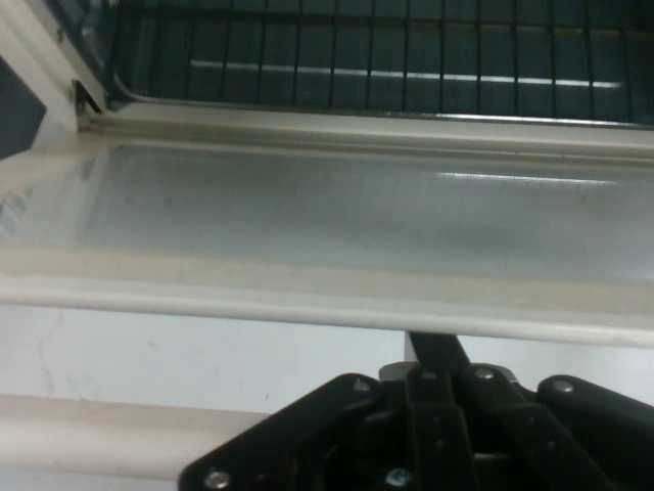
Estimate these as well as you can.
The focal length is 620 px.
Tell me the distance from the viewpoint to the point at (311, 45). (in m)
=> Roughly 0.42 meters from the viewpoint.
The point at (519, 98) is how far from the camera, in m?
=> About 0.40 meters from the camera.
How far from the camera would you say the point at (76, 60) is, in m?
=> About 0.35 meters from the camera.
